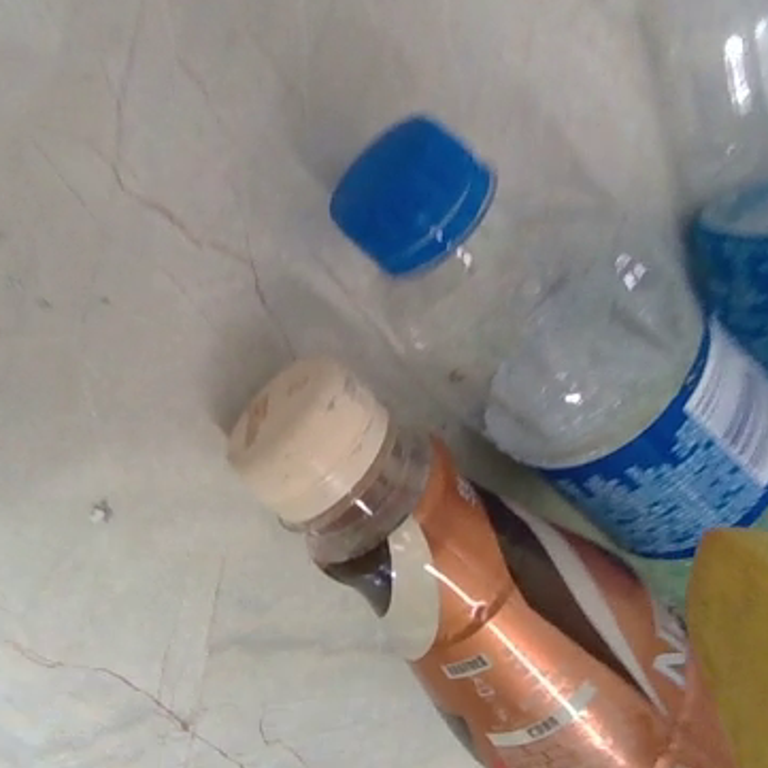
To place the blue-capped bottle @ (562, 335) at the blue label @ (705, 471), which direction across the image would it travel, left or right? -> right
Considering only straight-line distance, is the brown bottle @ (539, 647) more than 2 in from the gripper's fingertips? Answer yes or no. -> yes
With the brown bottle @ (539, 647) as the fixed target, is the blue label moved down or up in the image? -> down
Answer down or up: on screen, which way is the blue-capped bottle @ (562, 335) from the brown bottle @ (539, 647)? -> up
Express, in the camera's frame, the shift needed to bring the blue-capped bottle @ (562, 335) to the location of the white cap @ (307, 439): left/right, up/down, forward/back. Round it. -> 2 in to the left, 1 in down and 0 in back
